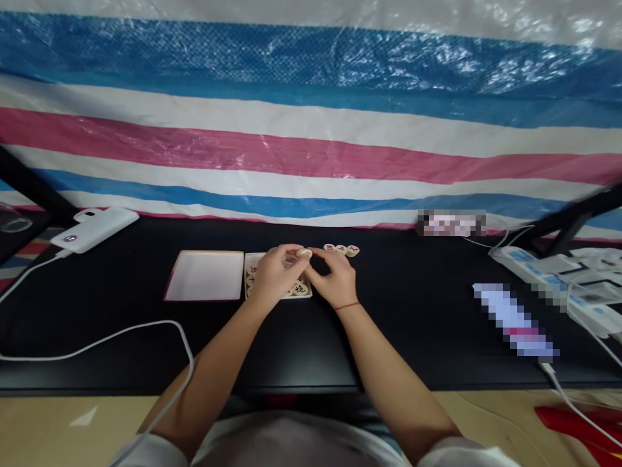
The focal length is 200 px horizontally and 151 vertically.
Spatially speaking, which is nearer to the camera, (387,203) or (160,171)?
(160,171)

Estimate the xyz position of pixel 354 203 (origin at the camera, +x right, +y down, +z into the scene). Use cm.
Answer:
(8.6, -8.1, 44.4)

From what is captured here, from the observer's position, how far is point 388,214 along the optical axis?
56.2cm

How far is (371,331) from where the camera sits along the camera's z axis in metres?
0.317

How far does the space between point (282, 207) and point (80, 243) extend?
0.400 meters

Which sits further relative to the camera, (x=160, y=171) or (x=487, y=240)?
(x=487, y=240)

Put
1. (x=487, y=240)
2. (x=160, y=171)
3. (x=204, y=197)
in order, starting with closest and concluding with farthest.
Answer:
(x=160, y=171), (x=204, y=197), (x=487, y=240)

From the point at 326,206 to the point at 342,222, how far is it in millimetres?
106

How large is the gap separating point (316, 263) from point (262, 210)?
0.179 m

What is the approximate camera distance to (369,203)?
0.459 meters

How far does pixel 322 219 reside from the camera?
49.7cm

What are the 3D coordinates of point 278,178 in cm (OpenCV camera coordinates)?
(-5.8, -12.7, 34.9)

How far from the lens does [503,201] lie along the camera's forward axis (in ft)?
1.848

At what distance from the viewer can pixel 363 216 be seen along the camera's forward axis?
537 mm

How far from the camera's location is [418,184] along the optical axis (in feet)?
1.395

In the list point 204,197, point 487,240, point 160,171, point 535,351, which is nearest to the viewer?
point 160,171

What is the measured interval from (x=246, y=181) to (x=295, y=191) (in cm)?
9.1

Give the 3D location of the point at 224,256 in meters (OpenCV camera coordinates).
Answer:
(-0.172, 0.060, 0.380)

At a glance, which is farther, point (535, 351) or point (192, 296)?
point (535, 351)

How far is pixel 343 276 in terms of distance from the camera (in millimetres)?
327

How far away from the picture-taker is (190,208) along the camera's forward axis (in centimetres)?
41.0

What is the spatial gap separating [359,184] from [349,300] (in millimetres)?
261

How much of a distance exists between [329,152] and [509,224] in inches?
22.57
